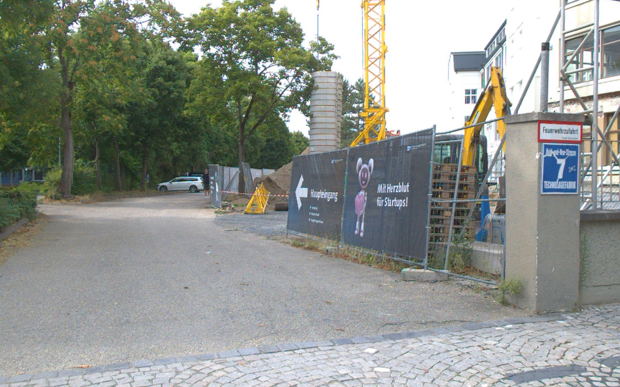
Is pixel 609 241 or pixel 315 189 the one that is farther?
pixel 315 189

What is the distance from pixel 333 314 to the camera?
617 cm

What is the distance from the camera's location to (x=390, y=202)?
30.8 ft

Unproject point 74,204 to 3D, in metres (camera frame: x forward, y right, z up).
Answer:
(28.92, -11.57, -0.49)

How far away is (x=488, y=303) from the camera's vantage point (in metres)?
6.70

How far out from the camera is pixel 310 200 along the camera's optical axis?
13361mm

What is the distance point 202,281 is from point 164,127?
35.1m

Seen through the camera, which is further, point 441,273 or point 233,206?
point 233,206

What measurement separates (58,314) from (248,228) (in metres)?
12.5

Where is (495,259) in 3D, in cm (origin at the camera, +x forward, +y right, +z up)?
(822, 259, -88)

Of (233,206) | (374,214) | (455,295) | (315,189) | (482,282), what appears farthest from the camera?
(233,206)

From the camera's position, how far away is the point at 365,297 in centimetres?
717

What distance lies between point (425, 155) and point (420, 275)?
165 cm

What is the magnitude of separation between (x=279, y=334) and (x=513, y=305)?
103 inches

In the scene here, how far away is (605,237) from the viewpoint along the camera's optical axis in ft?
20.8

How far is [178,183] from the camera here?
179 feet

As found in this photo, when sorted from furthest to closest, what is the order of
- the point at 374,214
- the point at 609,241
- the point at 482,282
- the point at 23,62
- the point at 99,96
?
the point at 99,96 → the point at 23,62 → the point at 374,214 → the point at 482,282 → the point at 609,241

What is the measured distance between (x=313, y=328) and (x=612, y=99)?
94.2 feet

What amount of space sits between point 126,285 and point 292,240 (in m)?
6.78

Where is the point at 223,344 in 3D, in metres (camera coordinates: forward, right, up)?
(5.19, -0.77, -1.27)

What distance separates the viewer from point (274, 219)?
71.1ft

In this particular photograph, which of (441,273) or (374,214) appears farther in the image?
(374,214)

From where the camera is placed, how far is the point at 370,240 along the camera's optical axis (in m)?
10.1
